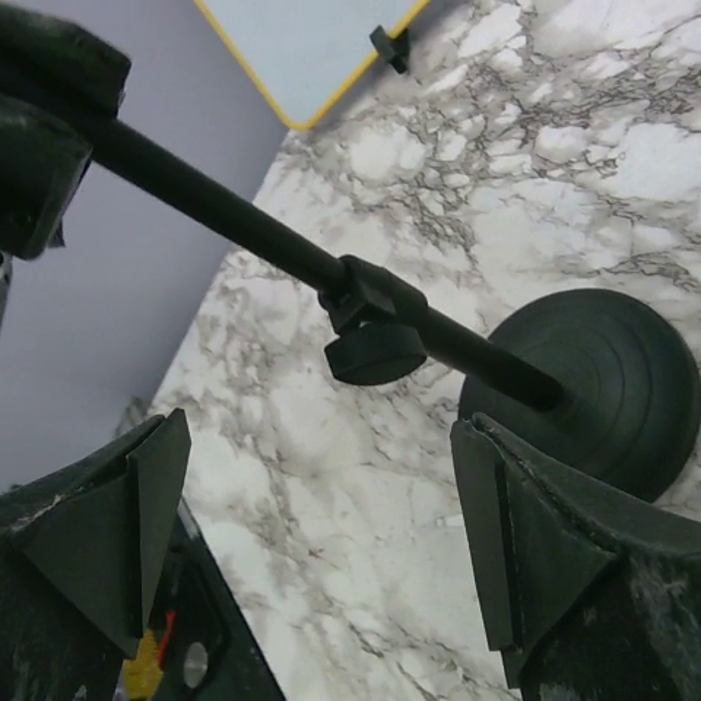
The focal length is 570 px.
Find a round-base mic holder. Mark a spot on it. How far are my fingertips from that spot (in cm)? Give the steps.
Where the fingertips would meet: pixel (322, 429), depth ≈ 14.9 cm
Round-base mic holder: pixel (624, 424), depth ≈ 22.9 cm
Ahead = object depth - fingertip depth = 22.9 - 14.9 = 8.0 cm
Right of the fingertips ≈ 11.8 cm
Down from the fingertips ≈ 0.8 cm
Total distance = sqrt(ahead^2 + right^2 + down^2) = sqrt(8.0^2 + 11.8^2 + 0.8^2) = 14.3 cm
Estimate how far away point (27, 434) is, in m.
0.665
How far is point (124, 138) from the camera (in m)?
0.128
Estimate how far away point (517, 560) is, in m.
0.099
